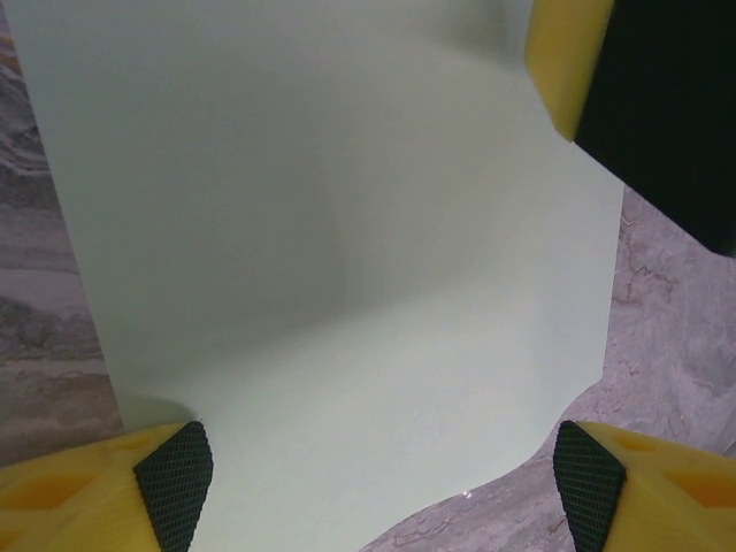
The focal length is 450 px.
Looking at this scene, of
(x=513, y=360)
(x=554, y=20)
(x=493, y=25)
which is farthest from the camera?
(x=513, y=360)

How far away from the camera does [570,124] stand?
0.087m

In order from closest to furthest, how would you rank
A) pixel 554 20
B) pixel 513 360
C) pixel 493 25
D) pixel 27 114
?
pixel 27 114 → pixel 554 20 → pixel 493 25 → pixel 513 360

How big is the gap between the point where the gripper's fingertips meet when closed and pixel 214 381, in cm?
3.7

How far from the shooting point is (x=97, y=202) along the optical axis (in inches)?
2.90

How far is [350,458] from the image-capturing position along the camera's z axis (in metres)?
0.122

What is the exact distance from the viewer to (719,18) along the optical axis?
6.5cm

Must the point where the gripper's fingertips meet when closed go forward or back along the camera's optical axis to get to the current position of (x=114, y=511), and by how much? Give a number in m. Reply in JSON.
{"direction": "back", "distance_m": 0.030}

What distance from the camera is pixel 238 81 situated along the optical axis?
8.3 cm

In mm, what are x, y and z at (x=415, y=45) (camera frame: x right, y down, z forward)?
(10, -54, 105)

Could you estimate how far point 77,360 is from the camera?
77 mm

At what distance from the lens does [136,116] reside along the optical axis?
0.074 meters

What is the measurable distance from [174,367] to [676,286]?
10.24 inches

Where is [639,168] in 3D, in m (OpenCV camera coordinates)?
(0.048, -0.019, 0.080)

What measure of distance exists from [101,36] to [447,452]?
0.141 meters

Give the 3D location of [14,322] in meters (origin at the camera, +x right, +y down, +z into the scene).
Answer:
(-0.057, 0.007, 0.070)

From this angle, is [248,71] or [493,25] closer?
[248,71]

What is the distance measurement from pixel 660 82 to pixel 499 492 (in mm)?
156

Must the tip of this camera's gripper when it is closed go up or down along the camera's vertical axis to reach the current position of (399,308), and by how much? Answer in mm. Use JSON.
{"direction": "up", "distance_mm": 26}

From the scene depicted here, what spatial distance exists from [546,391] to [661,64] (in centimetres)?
13.7

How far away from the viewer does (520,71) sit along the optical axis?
12.9cm

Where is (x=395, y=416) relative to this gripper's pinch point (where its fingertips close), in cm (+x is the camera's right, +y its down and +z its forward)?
(0.5, 0.5, 3.7)

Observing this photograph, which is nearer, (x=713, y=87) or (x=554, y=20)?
(x=713, y=87)

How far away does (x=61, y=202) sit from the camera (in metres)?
0.071

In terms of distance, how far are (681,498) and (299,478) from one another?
0.083 meters

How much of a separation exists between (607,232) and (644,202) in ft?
0.105

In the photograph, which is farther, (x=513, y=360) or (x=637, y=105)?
(x=513, y=360)
